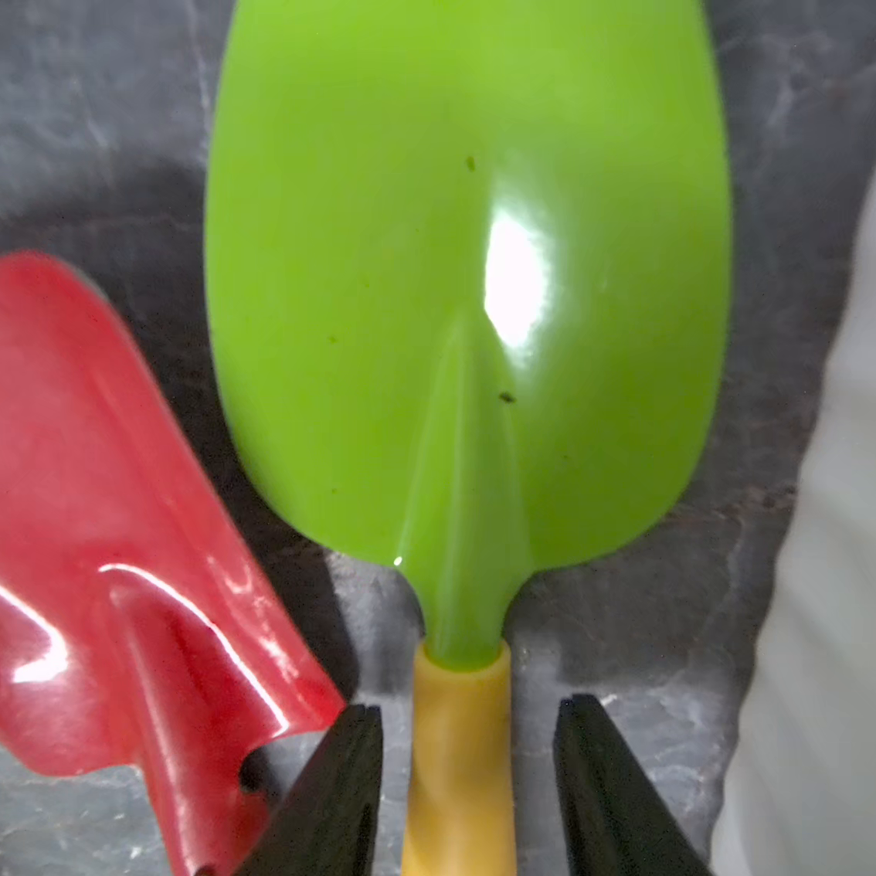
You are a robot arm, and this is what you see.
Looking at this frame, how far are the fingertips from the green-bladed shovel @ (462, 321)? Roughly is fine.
Around 7 cm, I'd say.
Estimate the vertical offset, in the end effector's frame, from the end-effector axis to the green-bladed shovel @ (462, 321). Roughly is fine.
Go 7 cm up.
